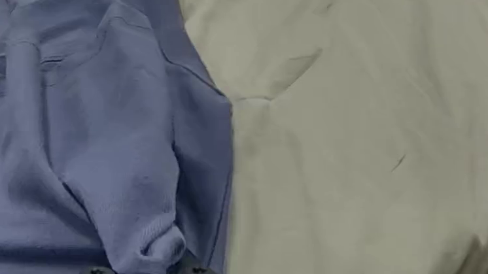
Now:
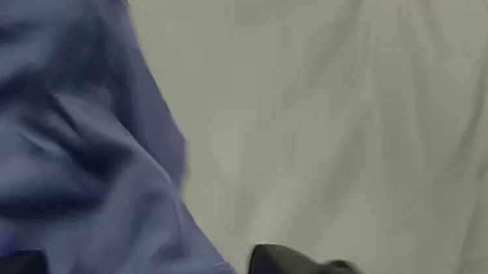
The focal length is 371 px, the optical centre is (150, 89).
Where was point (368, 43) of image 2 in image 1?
out of view
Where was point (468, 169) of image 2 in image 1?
out of view
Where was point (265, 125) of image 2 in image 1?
out of view
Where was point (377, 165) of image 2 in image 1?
out of view
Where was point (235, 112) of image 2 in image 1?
out of view
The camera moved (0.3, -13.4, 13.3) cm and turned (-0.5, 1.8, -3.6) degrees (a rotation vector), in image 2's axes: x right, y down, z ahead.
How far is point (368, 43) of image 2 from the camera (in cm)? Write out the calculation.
Same point in image 1: out of view, so can't triangulate
Depth by eye: about 21.8 cm
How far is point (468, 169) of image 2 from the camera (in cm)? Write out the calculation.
Same point in image 1: out of view, so can't triangulate
Depth by eye: about 13.5 cm
